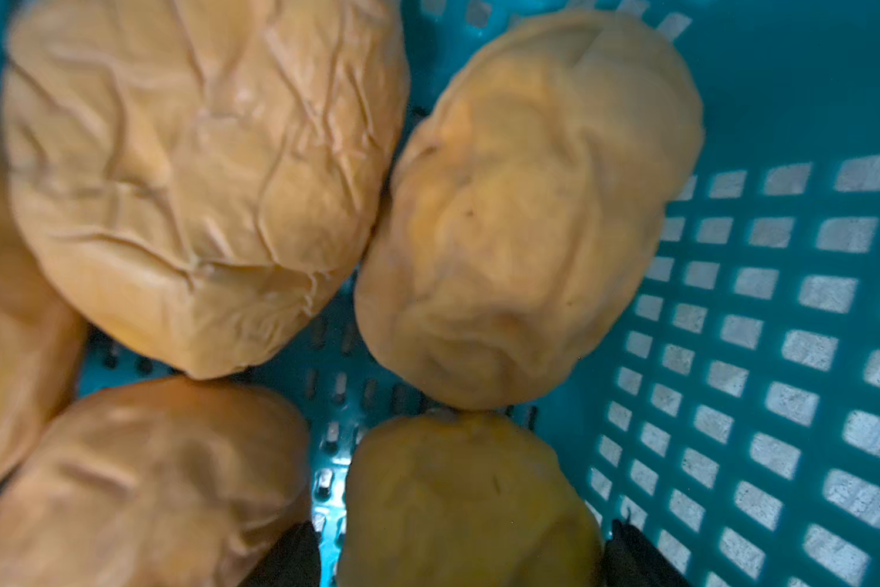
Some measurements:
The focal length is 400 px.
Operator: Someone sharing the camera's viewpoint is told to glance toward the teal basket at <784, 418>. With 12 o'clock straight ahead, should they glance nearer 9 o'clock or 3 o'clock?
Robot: 3 o'clock
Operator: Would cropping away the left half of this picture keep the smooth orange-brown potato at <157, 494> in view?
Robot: no
